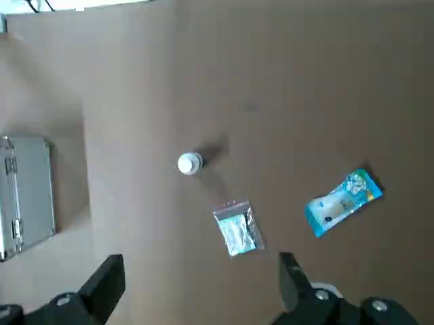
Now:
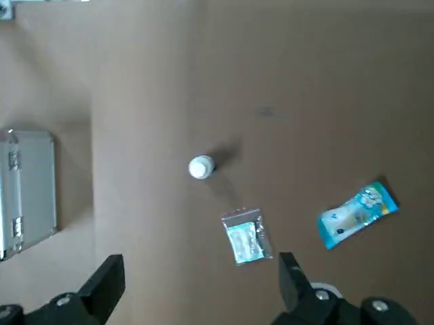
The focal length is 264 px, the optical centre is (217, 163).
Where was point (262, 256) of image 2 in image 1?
[254, 247]
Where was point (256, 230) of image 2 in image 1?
[247, 222]
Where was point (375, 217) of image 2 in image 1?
[361, 204]
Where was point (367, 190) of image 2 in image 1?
[351, 178]
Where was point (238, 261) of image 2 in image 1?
[231, 253]
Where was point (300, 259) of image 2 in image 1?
[291, 249]
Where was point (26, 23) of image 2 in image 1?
[18, 36]
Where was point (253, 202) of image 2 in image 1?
[242, 195]
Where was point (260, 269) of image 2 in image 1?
[253, 260]
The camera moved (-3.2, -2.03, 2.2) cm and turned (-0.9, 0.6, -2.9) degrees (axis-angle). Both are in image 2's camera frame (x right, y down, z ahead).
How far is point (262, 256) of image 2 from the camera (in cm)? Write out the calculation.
Match in image 1: (254, 247)
Lens distortion: small
Corrected for the turn = (254, 247) rotated by (0.9, -0.6, 2.9) degrees = (247, 244)
Disparity in x = 247 - 262 = -15 px
Pixels from centre = 247 - 217 = 30 px
Depth = (focal length · move right - pixels from centre · move ahead) / disparity = (264 · (-3.2) - 30 · 2.2) / (-15) = (-844.8 - 66) / (-15) = -910.8 / (-15) = 60.7 cm
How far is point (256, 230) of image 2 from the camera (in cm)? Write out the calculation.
Match in image 1: (247, 222)
Lens distortion: small
Corrected for the turn = (247, 222) rotated by (0.9, -0.6, 2.9) degrees = (241, 219)
Disparity in x = 241 - 256 = -15 px
Pixels from centre = 241 - 217 = 24 px
Depth = (focal length · move right - pixels from centre · move ahead) / disparity = (264 · (-3.2) - 24 · 2.2) / (-15) = (-844.8 - 52.8) / (-15) = -897.6 / (-15) = 59.8 cm
